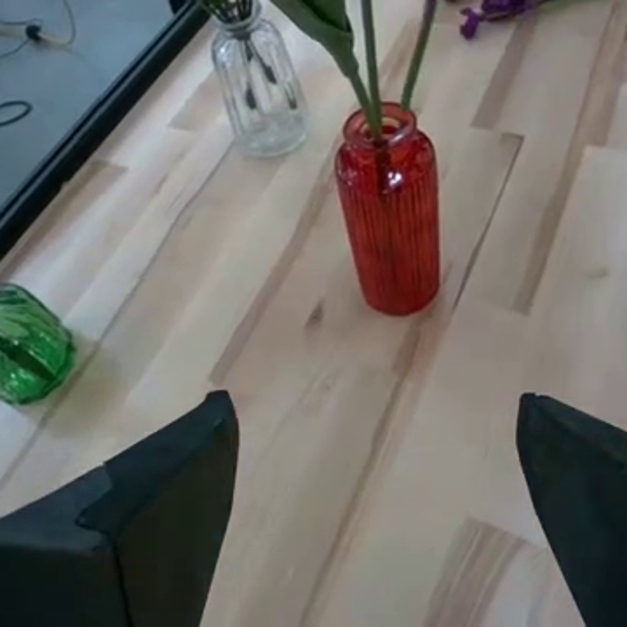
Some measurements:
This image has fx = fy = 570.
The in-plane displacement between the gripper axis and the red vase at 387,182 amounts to 1.8 cm right and 2.4 cm up.
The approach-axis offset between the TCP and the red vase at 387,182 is 18.5 cm.
